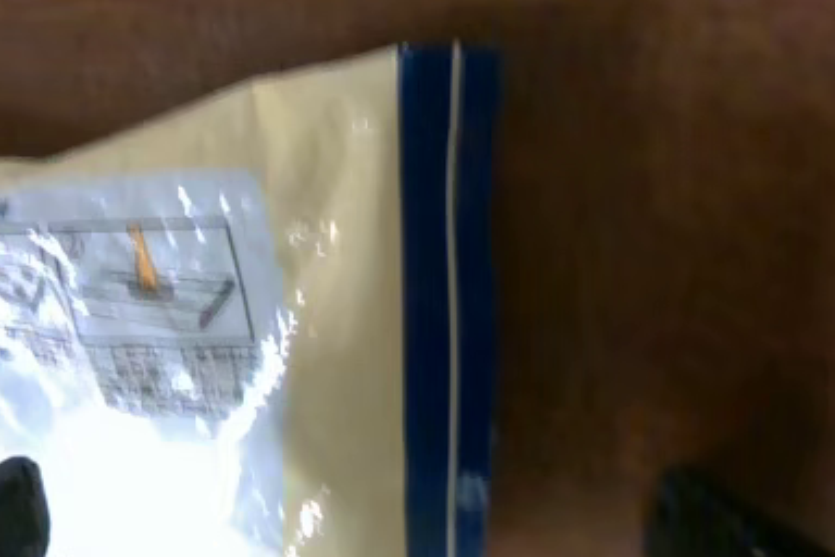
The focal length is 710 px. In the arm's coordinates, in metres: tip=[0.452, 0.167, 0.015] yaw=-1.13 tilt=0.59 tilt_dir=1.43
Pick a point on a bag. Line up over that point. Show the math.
Bag: at (170, 310)
Spot straight below the gripper: (348, 495)
Offset right in the image ≈ -0.027 m
Offset up in the image ≈ 0.023 m
Image right, in the arm's axes = (cos(yaw), sin(yaw)) = (cos(-1.13), sin(-1.13)) = (0.427, -0.904)
Image up, in the arm's axes = (-sin(yaw), cos(yaw)) = (0.904, 0.427)
Move = offset right * image right + offset up * image up = -0.027 * (0.427, -0.904) + 0.023 * (0.904, 0.427) = (0.009, 0.034) m
New position = tip + move = (0.452, 0.167) + (0.009, 0.034) = (0.461, 0.201) m
Length of the move = sqrt(0.009^2 + 0.034^2) = 0.035 m
Lined up before moving (within 0.02 m)? 0.035 >= 0.02, so no
